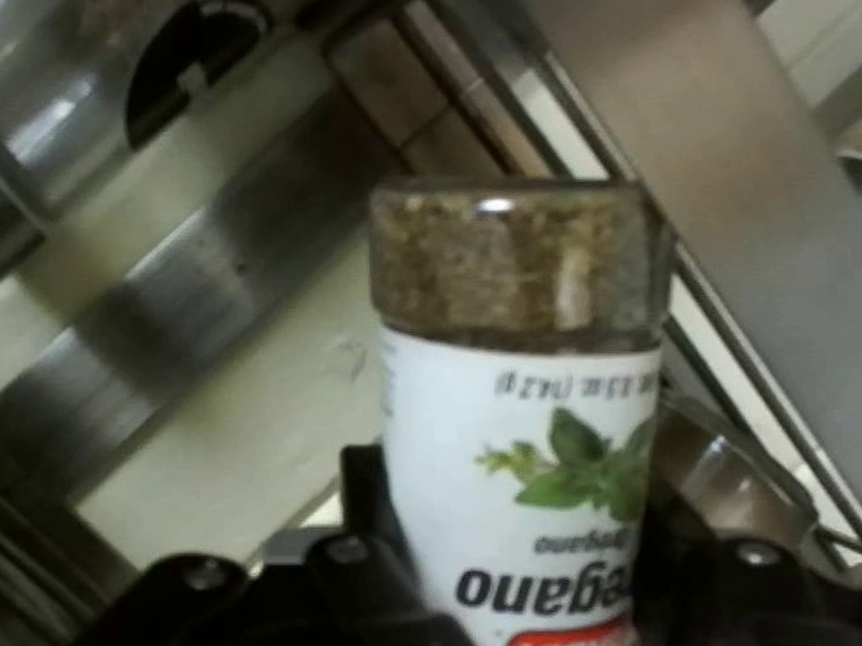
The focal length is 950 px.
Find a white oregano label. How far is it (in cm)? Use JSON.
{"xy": [518, 442], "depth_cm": 12.8}
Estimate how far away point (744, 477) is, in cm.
17.8
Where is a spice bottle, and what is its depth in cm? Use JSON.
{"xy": [518, 264], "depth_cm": 12.2}
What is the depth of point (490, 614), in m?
0.136
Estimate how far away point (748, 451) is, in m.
0.179
